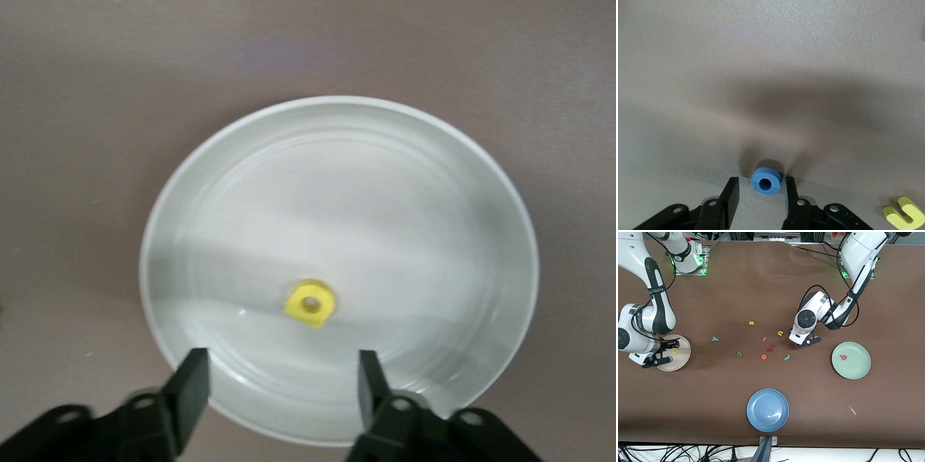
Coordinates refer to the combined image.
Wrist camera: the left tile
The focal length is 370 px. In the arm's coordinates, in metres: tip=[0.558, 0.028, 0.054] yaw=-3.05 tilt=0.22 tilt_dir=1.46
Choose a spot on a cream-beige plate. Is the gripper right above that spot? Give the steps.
Cream-beige plate: at (462, 203)
Spot straight below the gripper: (293, 313)
Gap right in the picture ≈ 0.085 m
Gap up in the picture ≈ 0.063 m
Picture right, in the arm's axes = (cos(yaw), sin(yaw)) = (cos(-3.05), sin(-3.05)) = (-0.996, -0.091)
Picture up, in the arm's axes = (-sin(yaw), cos(yaw)) = (0.091, -0.996)
Move = gap right × picture right + gap up × picture up = 0.085 × (-0.996, -0.091) + 0.063 × (0.091, -0.996) = (-0.079, -0.070) m
Goal = tip + move = (0.558, 0.028) + (-0.079, -0.070) = (0.479, -0.042) m
Length of the move = √((-0.079)² + (-0.070)²) = 0.106 m
Lined up (within 0.02 m)? 0.106 ≥ 0.02, so no
